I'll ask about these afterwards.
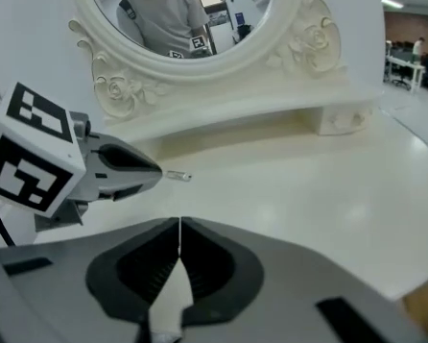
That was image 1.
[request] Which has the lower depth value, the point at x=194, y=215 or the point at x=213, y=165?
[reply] The point at x=194, y=215.
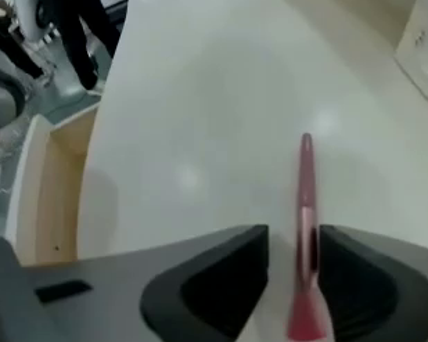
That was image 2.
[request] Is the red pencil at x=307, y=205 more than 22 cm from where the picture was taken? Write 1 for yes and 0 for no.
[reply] 0
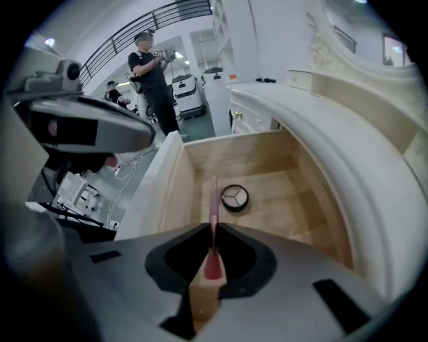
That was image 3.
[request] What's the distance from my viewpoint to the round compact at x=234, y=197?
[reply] About 17.8 cm.
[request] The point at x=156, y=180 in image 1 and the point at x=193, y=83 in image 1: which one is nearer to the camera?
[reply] The point at x=156, y=180 in image 1.
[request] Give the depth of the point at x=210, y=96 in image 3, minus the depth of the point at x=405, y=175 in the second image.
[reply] 87.0 cm.
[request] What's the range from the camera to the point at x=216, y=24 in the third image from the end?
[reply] About 23.0 cm.
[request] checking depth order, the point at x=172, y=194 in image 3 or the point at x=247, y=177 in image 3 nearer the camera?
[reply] The point at x=172, y=194 in image 3.
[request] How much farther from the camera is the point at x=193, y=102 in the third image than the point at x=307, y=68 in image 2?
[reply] 192.4 cm.
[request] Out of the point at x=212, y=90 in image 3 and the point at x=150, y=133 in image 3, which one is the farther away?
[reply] The point at x=212, y=90 in image 3.
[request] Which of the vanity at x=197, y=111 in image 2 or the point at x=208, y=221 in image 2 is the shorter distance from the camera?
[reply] The point at x=208, y=221 in image 2.
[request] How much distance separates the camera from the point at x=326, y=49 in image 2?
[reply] About 16.2 cm.
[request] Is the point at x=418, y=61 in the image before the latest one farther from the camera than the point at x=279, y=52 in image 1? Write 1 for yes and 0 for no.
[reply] 0
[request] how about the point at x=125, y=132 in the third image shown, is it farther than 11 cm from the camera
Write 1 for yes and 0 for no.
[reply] 0
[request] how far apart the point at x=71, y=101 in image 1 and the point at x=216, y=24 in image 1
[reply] About 49.3 cm.
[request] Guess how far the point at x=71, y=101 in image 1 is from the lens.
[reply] About 28.5 cm.
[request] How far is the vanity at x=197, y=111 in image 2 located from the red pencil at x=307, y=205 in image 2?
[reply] About 11.4 cm.
